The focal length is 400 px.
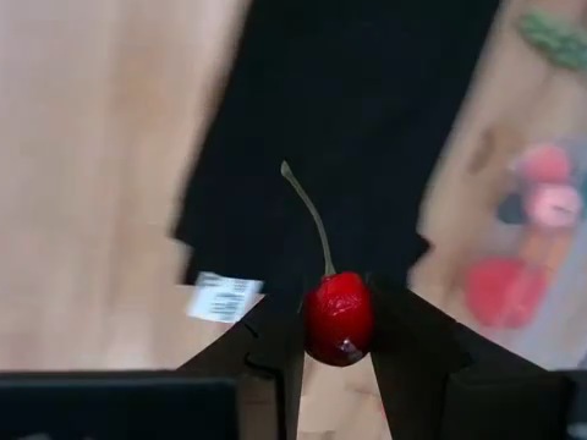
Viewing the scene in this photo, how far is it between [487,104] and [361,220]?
11.8 centimetres

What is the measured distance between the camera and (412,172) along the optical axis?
0.249 metres

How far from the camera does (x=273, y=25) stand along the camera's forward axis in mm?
203

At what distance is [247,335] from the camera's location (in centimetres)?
6.9

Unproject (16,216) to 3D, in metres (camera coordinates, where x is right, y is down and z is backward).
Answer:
(-0.140, -0.002, -0.203)

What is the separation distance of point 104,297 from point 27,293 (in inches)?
1.50

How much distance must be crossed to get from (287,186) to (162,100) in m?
0.082

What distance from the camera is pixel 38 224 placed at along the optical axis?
207 mm

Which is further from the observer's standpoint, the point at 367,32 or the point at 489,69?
the point at 489,69

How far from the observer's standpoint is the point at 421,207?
10.13 inches

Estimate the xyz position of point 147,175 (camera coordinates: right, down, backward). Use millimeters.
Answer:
(-78, -24, -214)

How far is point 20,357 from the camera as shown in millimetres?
230

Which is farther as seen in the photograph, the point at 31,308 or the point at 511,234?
the point at 511,234

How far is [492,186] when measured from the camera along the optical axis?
0.290 m

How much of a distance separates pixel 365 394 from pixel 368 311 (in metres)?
0.272

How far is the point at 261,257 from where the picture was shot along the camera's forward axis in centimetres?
24.6

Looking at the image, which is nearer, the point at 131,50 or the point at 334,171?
the point at 131,50

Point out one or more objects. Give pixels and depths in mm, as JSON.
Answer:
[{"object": "small glossy red cherry", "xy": [338, 320], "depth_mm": 86}]
